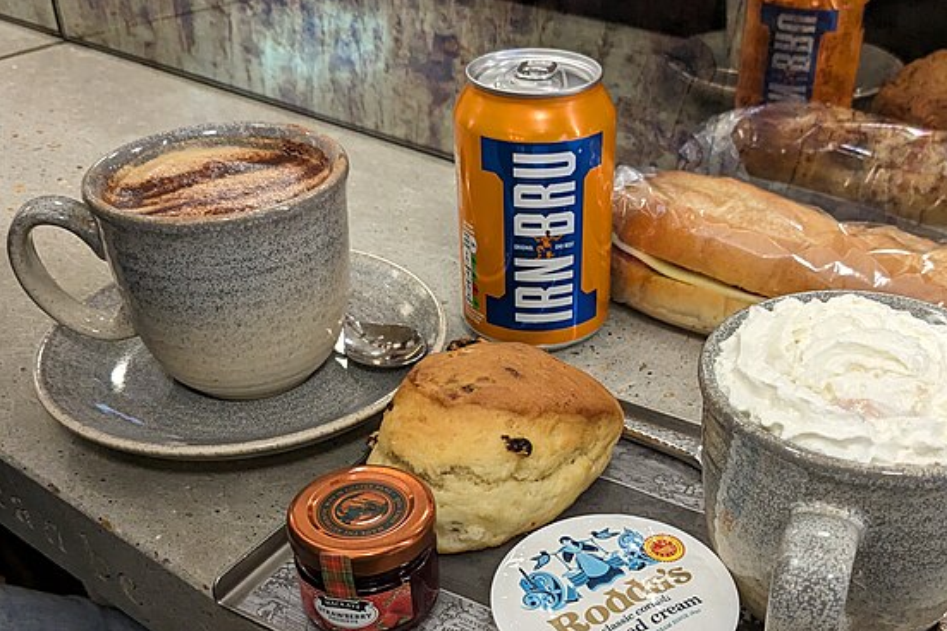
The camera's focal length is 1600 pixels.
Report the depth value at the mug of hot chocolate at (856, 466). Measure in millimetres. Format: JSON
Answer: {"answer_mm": 467}
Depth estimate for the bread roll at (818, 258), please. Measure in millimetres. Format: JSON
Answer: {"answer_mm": 661}
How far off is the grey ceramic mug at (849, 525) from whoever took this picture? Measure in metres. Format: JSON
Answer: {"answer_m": 0.470}
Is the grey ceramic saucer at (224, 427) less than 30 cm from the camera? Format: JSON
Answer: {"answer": false}
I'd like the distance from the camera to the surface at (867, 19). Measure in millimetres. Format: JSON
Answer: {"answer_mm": 711}
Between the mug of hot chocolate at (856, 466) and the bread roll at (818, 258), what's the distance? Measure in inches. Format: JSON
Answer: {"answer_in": 8.3}
